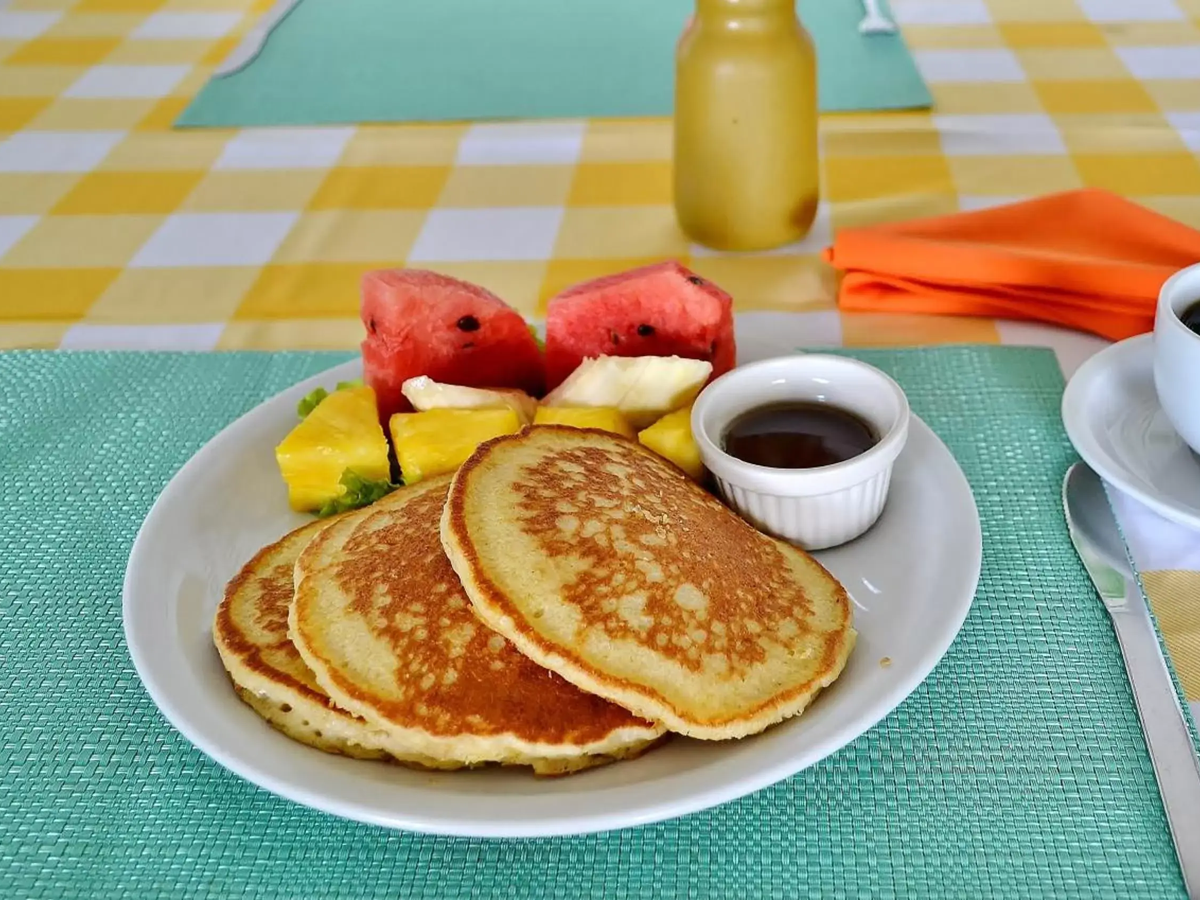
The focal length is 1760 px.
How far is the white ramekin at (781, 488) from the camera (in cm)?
59.9
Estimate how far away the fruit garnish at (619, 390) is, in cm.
62.8
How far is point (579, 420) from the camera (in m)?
0.62
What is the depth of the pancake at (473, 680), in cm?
51.3
